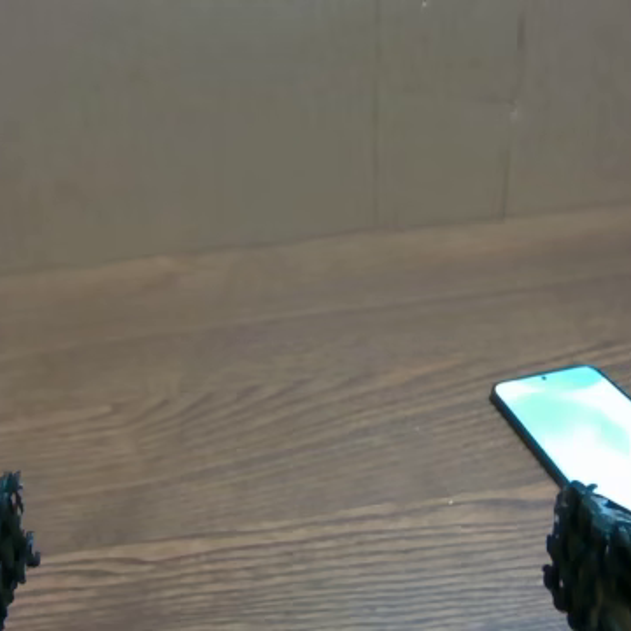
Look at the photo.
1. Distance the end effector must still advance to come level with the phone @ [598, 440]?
18.5 centimetres.
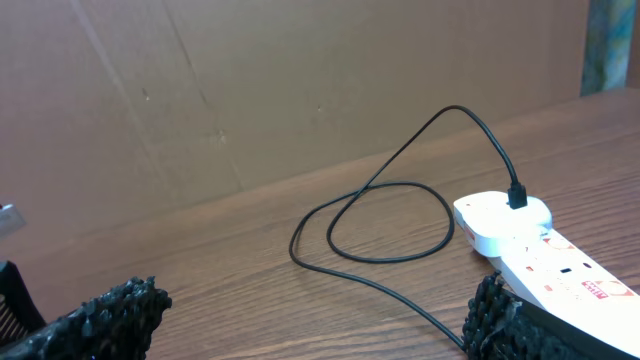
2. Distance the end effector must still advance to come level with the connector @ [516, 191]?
19.1 centimetres.
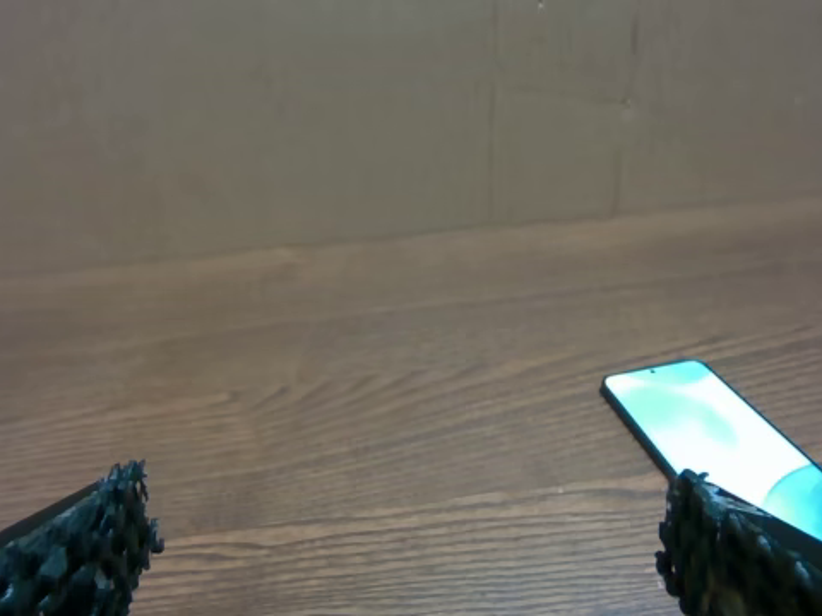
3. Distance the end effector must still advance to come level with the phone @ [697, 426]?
19.1 centimetres.
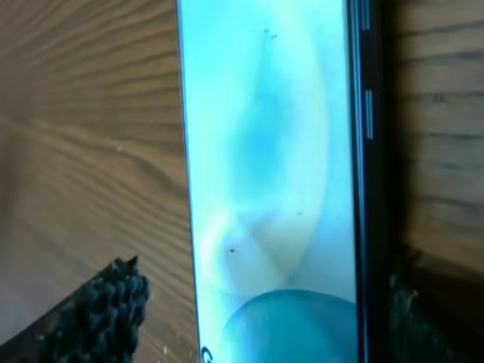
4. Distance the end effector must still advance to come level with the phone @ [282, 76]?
2.5 centimetres.
